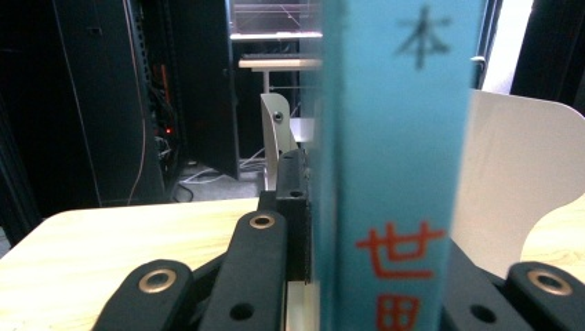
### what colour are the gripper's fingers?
The gripper's fingers are black.

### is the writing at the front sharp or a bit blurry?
A bit blurry

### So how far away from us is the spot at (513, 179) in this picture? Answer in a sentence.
Looking through the camera, the spot at (513, 179) is about 9.7 in away.

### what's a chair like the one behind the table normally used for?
It's used for sitting on.

